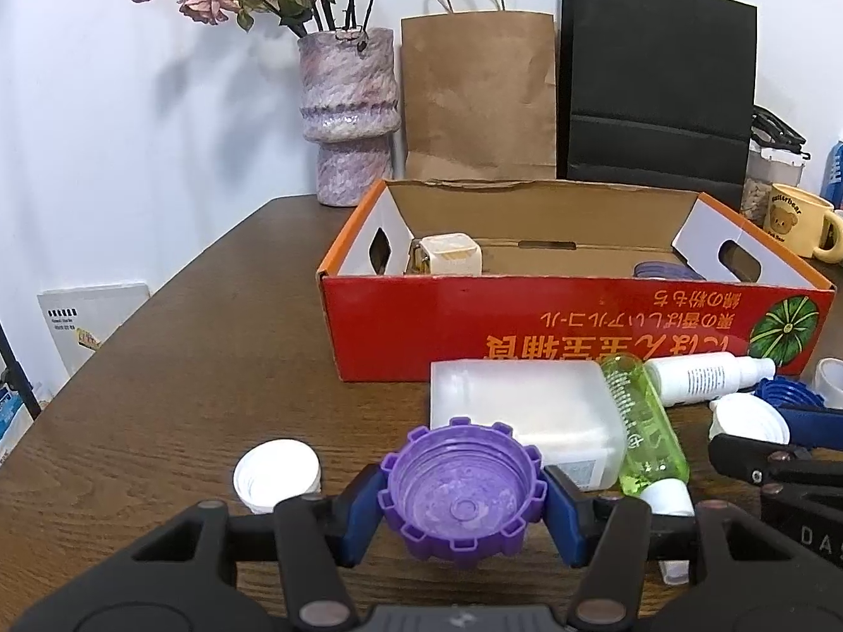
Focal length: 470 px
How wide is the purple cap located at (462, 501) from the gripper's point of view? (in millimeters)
49 mm
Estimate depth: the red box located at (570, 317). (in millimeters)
253 mm
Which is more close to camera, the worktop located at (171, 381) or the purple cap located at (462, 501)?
the purple cap
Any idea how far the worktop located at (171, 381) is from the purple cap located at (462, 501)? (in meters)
0.248 m
